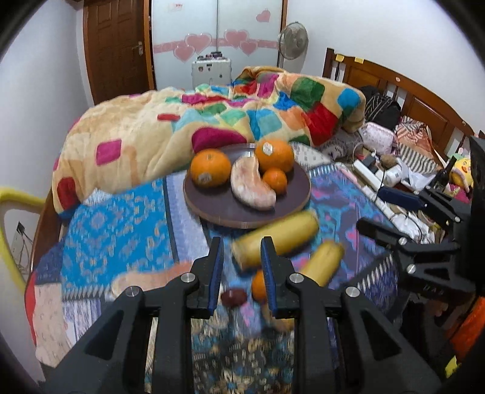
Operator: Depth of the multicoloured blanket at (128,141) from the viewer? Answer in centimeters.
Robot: 44.8 centimeters.
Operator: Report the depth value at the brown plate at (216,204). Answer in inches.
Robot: 10.2 inches.
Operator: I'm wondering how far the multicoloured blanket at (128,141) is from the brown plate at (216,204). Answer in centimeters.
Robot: 38.5 centimeters.
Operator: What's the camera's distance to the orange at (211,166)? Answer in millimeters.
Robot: 257 millimeters.
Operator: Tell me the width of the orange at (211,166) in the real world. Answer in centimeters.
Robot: 6.0 centimeters.
